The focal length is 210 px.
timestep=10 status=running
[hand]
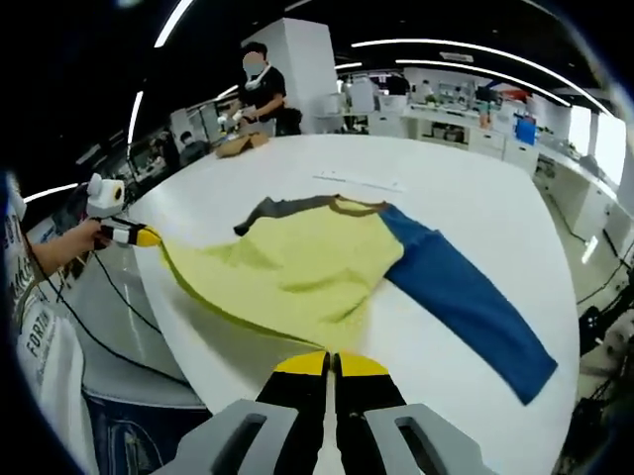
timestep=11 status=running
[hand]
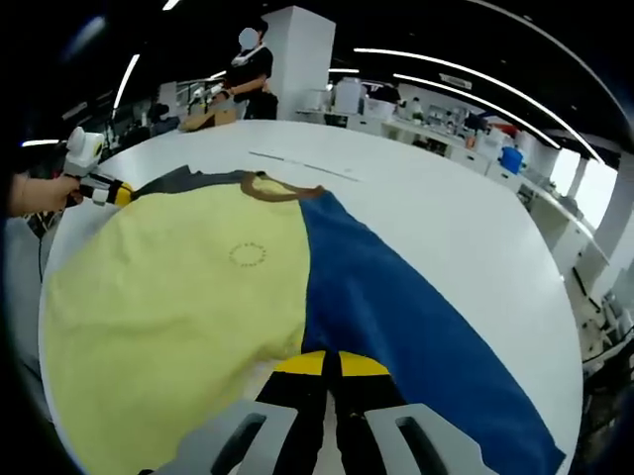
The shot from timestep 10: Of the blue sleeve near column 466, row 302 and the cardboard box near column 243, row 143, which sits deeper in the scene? cardboard box
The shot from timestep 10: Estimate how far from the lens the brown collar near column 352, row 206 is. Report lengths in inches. 17.8
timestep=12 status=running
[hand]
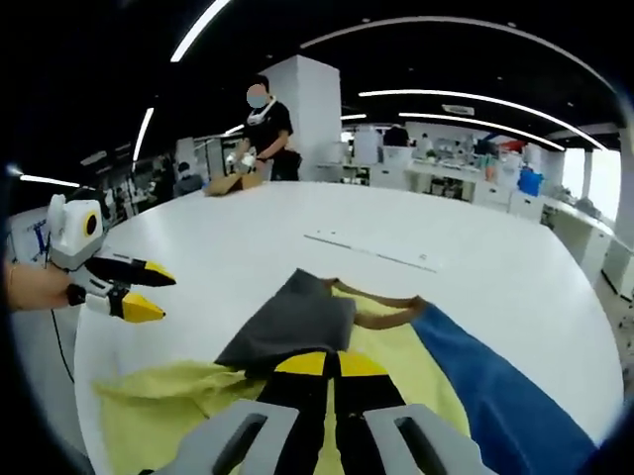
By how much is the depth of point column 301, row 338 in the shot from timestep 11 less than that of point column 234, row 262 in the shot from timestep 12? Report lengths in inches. 9.8
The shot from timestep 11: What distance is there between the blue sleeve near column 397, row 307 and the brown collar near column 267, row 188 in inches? 9.1
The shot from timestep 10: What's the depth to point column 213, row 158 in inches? 51.8
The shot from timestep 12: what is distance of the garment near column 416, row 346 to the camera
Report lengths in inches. 7.4
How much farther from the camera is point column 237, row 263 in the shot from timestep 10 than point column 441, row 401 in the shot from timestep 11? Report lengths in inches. 10.7
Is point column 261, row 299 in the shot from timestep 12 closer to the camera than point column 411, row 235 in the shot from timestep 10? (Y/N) Y
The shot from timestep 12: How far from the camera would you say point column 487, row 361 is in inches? 5.8
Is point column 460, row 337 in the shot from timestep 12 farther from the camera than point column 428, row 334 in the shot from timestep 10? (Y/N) N
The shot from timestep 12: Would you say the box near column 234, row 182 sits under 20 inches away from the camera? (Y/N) N
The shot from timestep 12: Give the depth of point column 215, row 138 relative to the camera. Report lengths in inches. 179.8
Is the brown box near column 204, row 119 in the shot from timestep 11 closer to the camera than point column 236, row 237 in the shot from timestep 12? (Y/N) N
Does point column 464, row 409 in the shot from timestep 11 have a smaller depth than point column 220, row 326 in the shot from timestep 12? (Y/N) Y
